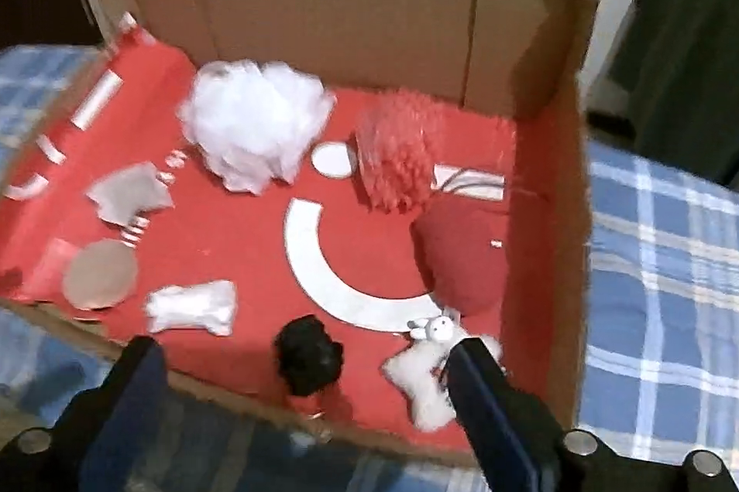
If held right in front of the wrist camera, which would block less of the view, the white bath puff seen at (259,127) or the black pom-pom? Return JSON.
Answer:
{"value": "the black pom-pom"}
If you crop this photo from the top edge downward, is the red pouch the last of the two to be cut away, compared with the white bath puff seen at (259,127)? Return JSON.
Answer:
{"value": "yes"}
Which of the white bath puff seen at (259,127) or the black pom-pom would throw a shadow covering less area if both stood equally far from a single light? Return JSON.
Answer:
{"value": "the black pom-pom"}
After mirroring the image horizontally, which of the two has the larger x coordinate, the grey rag or the red bath puff seen at (397,156)? Return JSON.
Answer:
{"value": "the grey rag"}
If a horizontal line swept down the image from its top edge, which would it touch first, the red pouch or the black pom-pom? Return JSON.
Answer:
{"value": "the red pouch"}
To shift the view from the white bath puff seen at (259,127) toward the red pouch, should the camera pan left or right? Return JSON.
Answer:
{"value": "right"}
